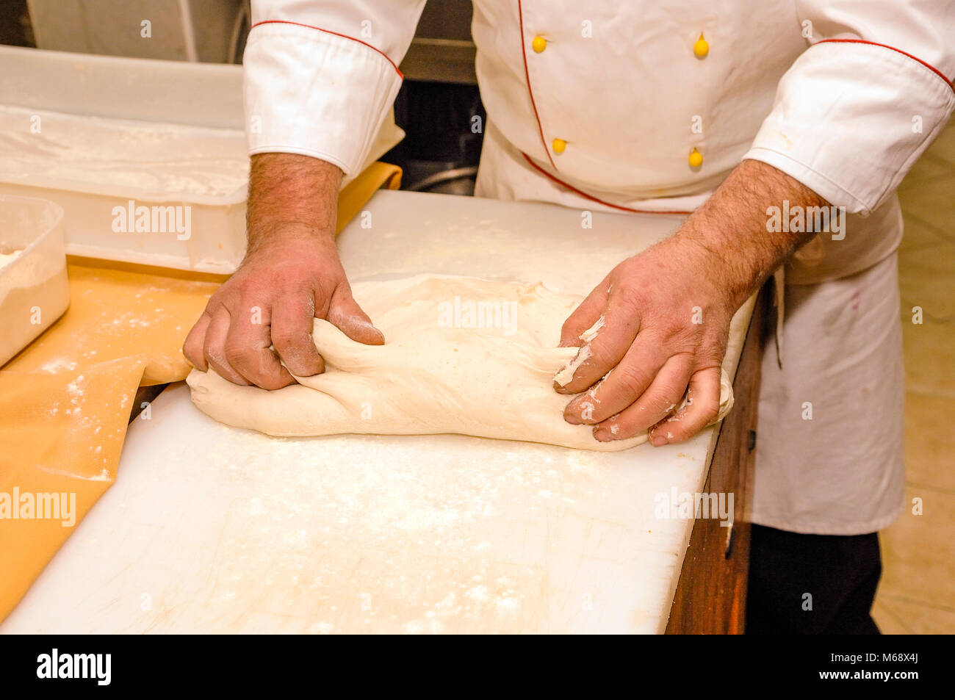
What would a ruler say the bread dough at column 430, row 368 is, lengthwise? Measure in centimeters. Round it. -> I'd put the bread dough at column 430, row 368 at 40 cm.
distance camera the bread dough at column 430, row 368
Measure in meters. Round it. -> The bread dough at column 430, row 368 sits about 0.92 m away.
